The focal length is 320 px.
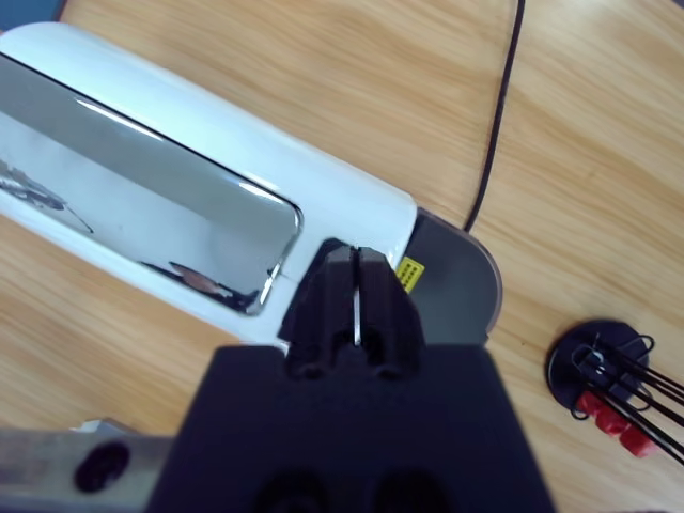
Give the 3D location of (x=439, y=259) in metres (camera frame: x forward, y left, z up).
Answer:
(0.171, -0.048, 0.007)

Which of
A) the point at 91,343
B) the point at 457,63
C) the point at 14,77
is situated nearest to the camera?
the point at 14,77

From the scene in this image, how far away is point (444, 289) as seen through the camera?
0.570 feet

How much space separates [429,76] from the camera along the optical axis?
12.13 inches

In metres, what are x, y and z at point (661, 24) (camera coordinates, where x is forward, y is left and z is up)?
(0.289, -0.306, 0.244)

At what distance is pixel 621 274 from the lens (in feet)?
1.090

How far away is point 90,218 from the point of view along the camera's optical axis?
12.4cm

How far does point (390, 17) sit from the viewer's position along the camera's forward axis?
0.986 ft

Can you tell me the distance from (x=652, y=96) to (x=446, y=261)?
326 mm

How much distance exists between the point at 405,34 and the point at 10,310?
1.767 ft

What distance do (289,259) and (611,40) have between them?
1.287 ft

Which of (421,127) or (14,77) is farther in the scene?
(421,127)

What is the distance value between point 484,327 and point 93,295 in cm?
41.0

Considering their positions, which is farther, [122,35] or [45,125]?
[122,35]

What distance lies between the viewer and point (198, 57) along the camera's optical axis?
1.028 ft

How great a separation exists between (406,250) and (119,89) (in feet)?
0.469

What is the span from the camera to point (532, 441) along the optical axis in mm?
369

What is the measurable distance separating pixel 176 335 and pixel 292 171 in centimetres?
31.6

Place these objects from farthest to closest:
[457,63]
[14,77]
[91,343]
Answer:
[91,343]
[457,63]
[14,77]

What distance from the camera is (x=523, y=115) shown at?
310 mm

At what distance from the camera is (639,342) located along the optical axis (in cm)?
33.4

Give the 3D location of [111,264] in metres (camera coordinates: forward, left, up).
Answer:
(0.131, 0.099, 0.003)
